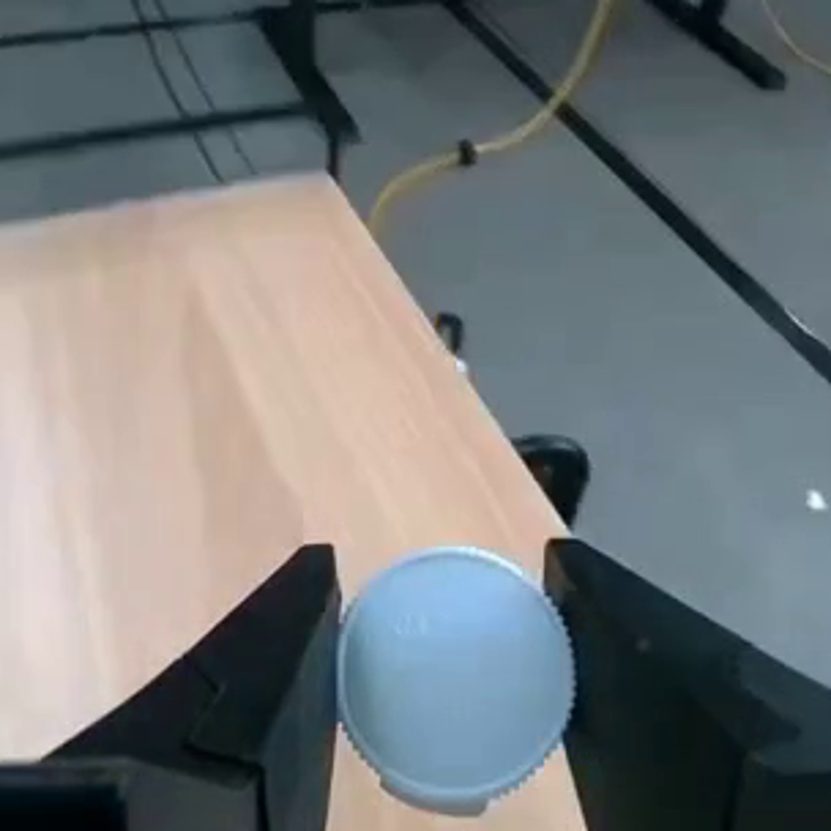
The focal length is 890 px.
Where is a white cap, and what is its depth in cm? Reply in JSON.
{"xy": [452, 660], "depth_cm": 9.0}
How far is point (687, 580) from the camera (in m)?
1.436
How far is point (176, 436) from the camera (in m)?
0.284
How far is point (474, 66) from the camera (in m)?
2.555
